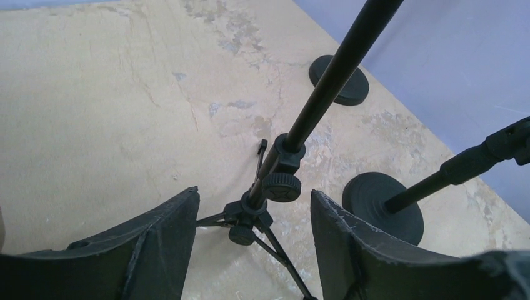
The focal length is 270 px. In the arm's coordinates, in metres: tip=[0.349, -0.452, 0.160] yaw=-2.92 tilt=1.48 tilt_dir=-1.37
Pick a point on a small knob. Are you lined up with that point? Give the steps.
Small knob: pixel (282, 184)
Going straight down, the gripper lands at: (220, 262)
Offset right in the image ≈ 0.013 m
Offset up in the image ≈ 0.002 m
Image right, in the arm's axes = (cos(yaw), sin(yaw)) = (cos(-2.92), sin(-2.92)) = (-0.976, -0.220)
Image up, in the arm's axes = (-sin(yaw), cos(yaw)) = (0.220, -0.976)
Move = offset right * image right + offset up * image up = 0.013 * (-0.976, -0.220) + 0.002 * (0.220, -0.976) = (-0.012, -0.005) m
Goal = tip + move = (0.349, -0.452) + (-0.012, -0.005) = (0.337, -0.457) m
Distance to move = sqrt((-0.012)^2 + (-0.005)^2) = 0.013 m
Lined up (within 0.02 m)? 0.013 < 0.02, so yes
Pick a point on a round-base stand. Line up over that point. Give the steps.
Round-base stand: pixel (372, 187)
Going straight down, the gripper lands at: (220, 262)
Offset right in the image ≈ 0.183 m
Offset up in the image ≈ 0.100 m
Image right, in the arm's axes = (cos(yaw), sin(yaw)) = (cos(-2.92), sin(-2.92)) = (-0.976, -0.220)
Image up, in the arm's axes = (-sin(yaw), cos(yaw)) = (0.220, -0.976)
Move = offset right * image right + offset up * image up = 0.183 * (-0.976, -0.220) + 0.100 * (0.220, -0.976) = (-0.157, -0.138) m
Goal = tip + move = (0.349, -0.452) + (-0.157, -0.138) = (0.192, -0.590) m
Distance to move = sqrt((-0.157)^2 + (-0.138)^2) = 0.209 m
Lined up to begin with (within 0.02 m)? 0.209 >= 0.02, so no
